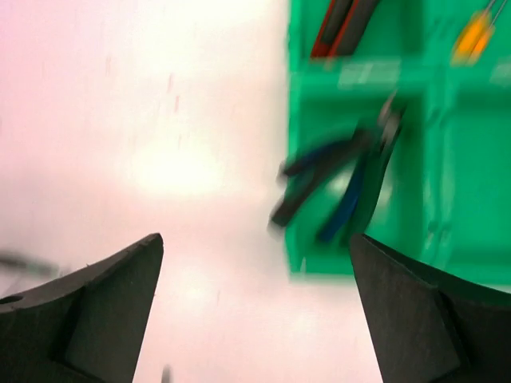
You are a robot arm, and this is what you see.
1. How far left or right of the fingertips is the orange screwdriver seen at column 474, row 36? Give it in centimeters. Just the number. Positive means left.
-21.4
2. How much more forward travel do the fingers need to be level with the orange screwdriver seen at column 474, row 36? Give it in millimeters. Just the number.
233
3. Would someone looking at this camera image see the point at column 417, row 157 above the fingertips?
yes
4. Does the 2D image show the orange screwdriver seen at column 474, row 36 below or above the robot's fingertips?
above
